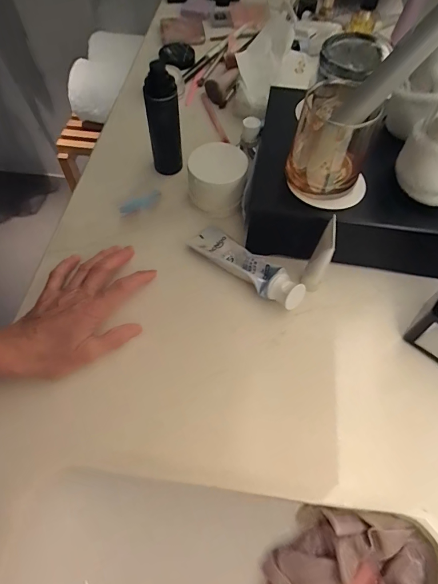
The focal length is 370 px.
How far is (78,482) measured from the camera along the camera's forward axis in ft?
1.077

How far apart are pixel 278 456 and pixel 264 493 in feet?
0.112

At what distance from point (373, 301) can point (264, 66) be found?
1.291 ft

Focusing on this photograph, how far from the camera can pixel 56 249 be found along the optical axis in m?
0.433

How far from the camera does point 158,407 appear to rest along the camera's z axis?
366mm

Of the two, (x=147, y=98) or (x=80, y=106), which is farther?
(x=80, y=106)

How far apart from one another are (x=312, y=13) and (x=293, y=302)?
0.674 meters

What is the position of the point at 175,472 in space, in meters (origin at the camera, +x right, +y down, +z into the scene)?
(-0.038, 0.159, 0.331)

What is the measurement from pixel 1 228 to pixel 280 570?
68.14 inches

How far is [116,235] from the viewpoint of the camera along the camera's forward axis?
450 mm

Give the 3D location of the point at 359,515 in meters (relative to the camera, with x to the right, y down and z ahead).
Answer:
(0.122, 0.194, 0.326)

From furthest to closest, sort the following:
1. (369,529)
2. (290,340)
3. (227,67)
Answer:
(227,67)
(290,340)
(369,529)

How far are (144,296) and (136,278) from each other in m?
0.023

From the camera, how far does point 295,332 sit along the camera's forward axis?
39.8 cm

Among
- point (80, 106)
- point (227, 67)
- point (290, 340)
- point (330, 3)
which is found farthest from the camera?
point (80, 106)

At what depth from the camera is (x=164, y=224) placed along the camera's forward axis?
459mm

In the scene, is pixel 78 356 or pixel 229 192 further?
pixel 229 192

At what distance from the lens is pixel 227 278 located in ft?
1.379

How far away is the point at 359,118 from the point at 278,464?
0.324m

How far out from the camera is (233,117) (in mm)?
599

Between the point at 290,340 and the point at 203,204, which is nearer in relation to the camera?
the point at 290,340

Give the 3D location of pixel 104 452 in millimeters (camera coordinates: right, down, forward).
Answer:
(-103, 144, 336)

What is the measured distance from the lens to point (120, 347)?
38.0 cm
